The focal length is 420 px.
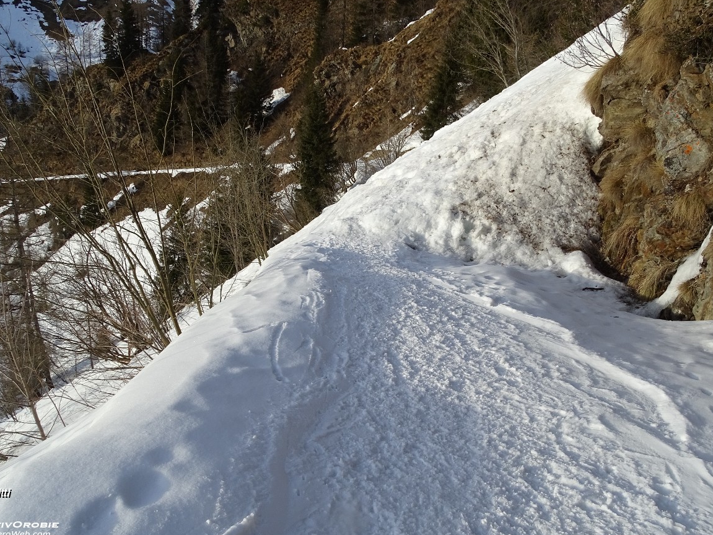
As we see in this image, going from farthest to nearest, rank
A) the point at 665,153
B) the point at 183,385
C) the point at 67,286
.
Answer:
1. the point at 67,286
2. the point at 665,153
3. the point at 183,385

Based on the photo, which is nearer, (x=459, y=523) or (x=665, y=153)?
(x=459, y=523)

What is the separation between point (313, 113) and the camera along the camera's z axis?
2260cm

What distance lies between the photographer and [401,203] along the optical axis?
7.93 metres

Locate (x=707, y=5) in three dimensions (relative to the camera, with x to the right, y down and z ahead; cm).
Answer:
(421, -315, 520)

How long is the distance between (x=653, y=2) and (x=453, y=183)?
12.1 ft

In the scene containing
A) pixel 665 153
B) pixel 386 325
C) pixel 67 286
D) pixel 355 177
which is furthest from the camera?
pixel 355 177

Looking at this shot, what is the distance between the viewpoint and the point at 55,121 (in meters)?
4.47

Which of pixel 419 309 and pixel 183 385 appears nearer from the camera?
pixel 183 385

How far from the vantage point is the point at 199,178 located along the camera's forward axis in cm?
1326

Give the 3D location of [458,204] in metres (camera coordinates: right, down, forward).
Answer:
(1.80, -1.11, 7.54)

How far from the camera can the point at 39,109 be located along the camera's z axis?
468 centimetres

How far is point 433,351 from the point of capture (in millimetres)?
3751

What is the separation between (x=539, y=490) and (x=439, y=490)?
1.75ft

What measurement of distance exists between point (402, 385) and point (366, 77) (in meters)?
34.0

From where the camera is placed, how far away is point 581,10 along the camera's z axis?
34.0ft

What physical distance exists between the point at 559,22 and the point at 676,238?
14.6 meters

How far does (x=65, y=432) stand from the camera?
2.91 m

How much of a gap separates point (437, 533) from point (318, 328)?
2.12 meters

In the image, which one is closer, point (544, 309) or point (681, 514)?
point (681, 514)

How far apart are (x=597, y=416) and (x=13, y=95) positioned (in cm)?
670

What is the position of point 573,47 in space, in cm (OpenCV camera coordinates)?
(484, -492, 956)

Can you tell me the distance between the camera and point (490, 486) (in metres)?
2.34
